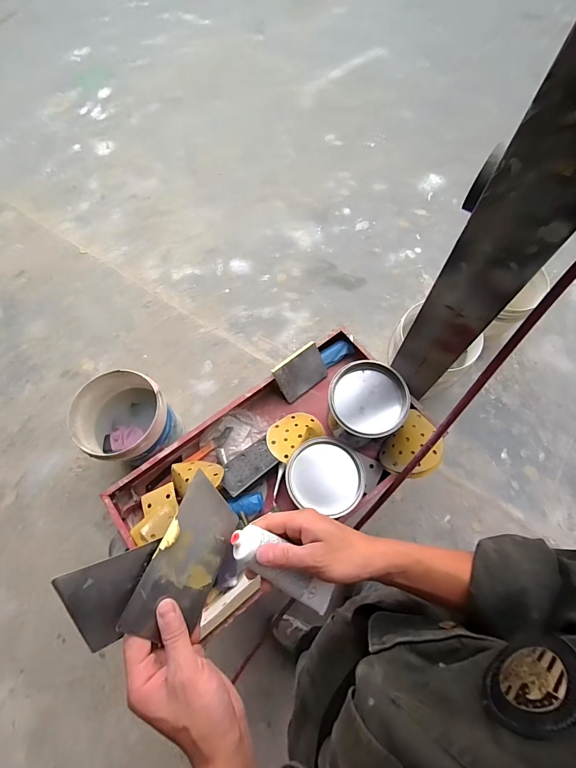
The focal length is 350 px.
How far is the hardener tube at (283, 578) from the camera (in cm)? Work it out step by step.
Opposite edges: (235, 533), (333, 592)
Actual span parallel to the image plane: about 11.8 cm
Apparent span = sqrt((333 - 235)^2 + (592 - 533)^2) = 114 px
Depth = focal length * actual span / apparent span = 350 * 11.8 / 114 = 36.2 cm
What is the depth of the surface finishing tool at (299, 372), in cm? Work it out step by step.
Opposite edges: (279, 388), (322, 358)
Actual span parallel to the image plane: about 12.2 cm
Apparent span = sqrt((322 - 279)^2 + (388 - 358)^2) = 52 px
Depth = focal length * actual span / apparent span = 350 * 12.2 / 52 = 82.1 cm
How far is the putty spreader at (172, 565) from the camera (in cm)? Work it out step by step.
Opposite edges: (202, 471), (120, 633)
Actual span parallel to the image plane: about 17.6 cm
Apparent span = sqrt((202 - 120)^2 + (633 - 471)^2) = 182 px
Depth = focal length * actual span / apparent span = 350 * 17.6 / 182 = 33.8 cm
